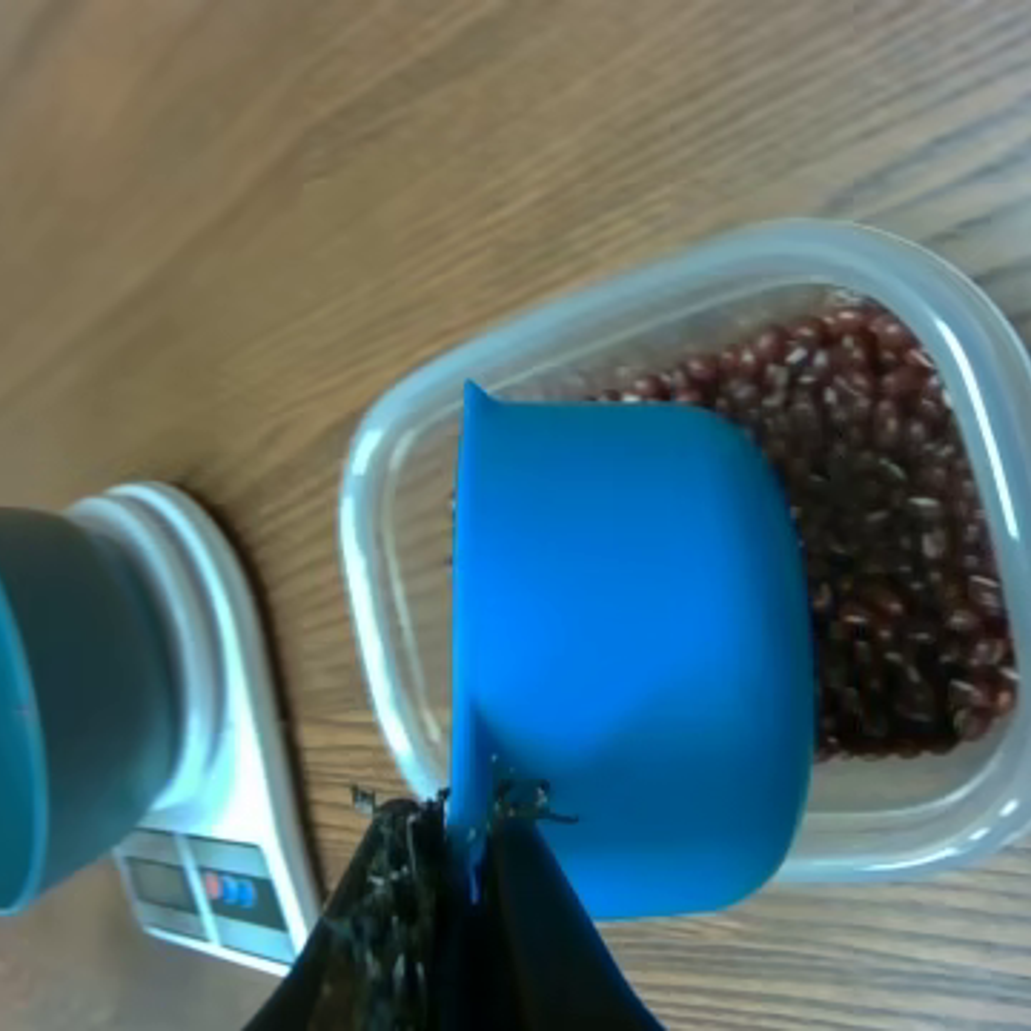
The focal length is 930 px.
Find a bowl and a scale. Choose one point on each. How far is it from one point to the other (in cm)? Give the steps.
Bowl: pixel (24, 642), depth ≈ 31.6 cm
Scale: pixel (216, 869), depth ≈ 41.0 cm
Difference across the image ≈ 12.0 cm
Depth difference = 41.0 - 31.6 = 9.4 cm
Total distance = √(difference across the image² + depth difference²) = √(12.0² + 9.4²) = 15.2 cm
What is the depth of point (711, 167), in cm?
23.9
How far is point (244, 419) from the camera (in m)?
0.393
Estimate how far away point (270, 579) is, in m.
0.391
